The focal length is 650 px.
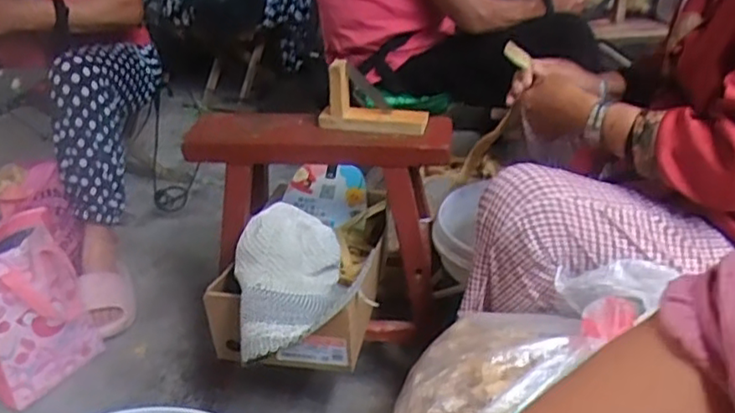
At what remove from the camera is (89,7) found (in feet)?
4.56

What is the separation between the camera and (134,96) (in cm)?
144.2

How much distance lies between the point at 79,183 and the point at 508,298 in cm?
87.9

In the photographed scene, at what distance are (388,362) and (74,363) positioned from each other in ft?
1.83

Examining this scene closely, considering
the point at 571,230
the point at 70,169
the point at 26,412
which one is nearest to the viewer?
the point at 571,230

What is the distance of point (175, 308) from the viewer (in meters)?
1.30

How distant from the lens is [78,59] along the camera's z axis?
3.969 feet

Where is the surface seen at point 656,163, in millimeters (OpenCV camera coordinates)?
(341, -51, 765)

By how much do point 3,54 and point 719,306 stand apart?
160.8cm

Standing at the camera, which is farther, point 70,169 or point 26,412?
point 70,169

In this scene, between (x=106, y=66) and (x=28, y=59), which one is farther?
(x=28, y=59)

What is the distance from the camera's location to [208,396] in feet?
3.59

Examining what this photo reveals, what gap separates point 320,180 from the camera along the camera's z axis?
3.825 feet

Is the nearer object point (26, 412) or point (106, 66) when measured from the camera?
point (26, 412)

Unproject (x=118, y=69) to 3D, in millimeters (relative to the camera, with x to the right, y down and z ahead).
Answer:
(-513, -282, 1336)

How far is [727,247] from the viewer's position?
2.641 ft

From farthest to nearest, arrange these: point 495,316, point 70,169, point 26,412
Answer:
1. point 70,169
2. point 26,412
3. point 495,316

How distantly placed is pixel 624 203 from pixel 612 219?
0.03 m

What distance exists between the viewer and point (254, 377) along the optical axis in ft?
3.69

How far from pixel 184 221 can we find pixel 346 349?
0.94m

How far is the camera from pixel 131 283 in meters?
1.35

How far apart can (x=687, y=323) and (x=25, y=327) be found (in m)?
1.03

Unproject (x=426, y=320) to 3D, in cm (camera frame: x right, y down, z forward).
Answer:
(9.3, 17.9, 101.8)
